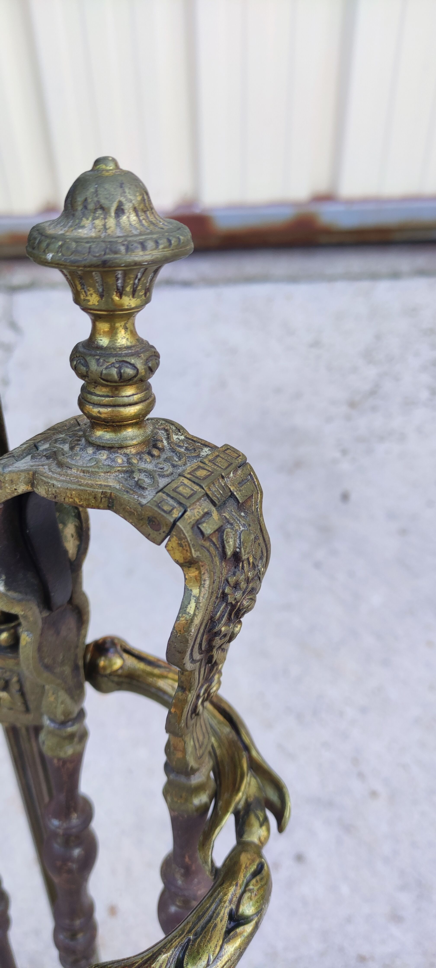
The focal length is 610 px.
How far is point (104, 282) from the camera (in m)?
0.18
